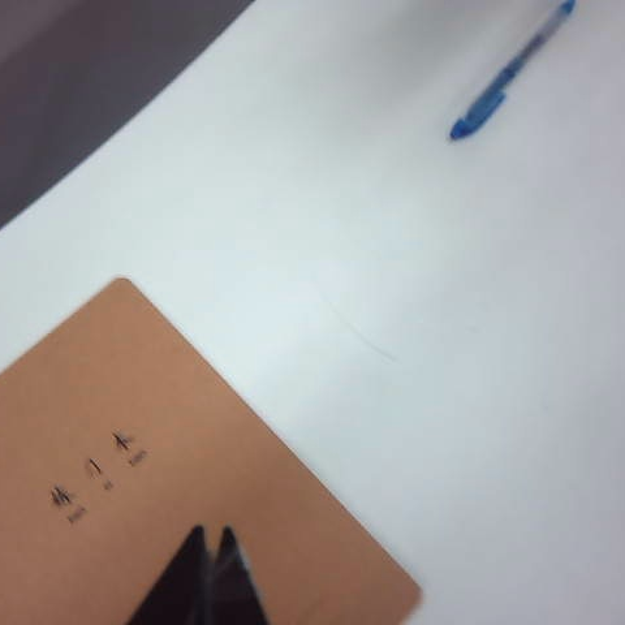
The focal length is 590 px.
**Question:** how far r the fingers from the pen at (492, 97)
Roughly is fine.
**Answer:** 40 cm in a straight line.

